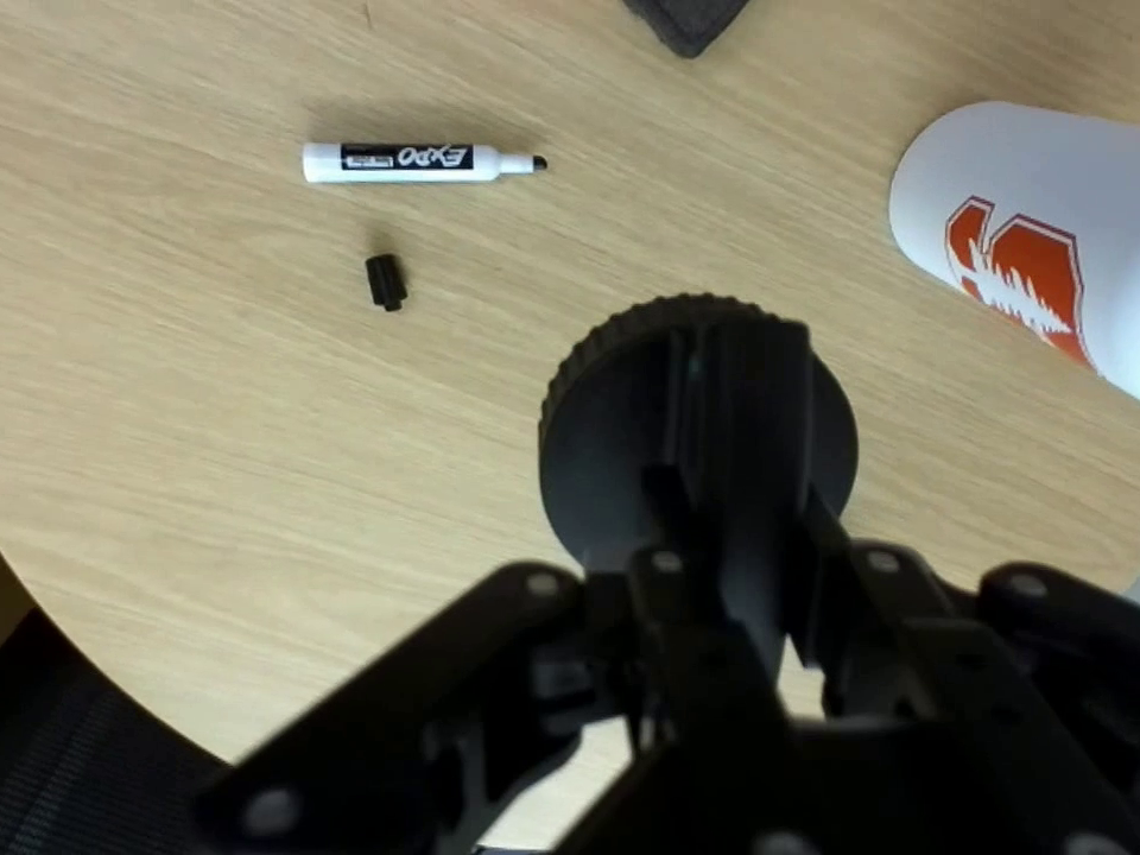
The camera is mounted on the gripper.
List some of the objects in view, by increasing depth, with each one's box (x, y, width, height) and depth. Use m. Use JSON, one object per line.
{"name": "white dry-erase marker", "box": [302, 142, 244, 41], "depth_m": 0.427}
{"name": "black marker cap", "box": [366, 254, 41, 57], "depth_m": 0.460}

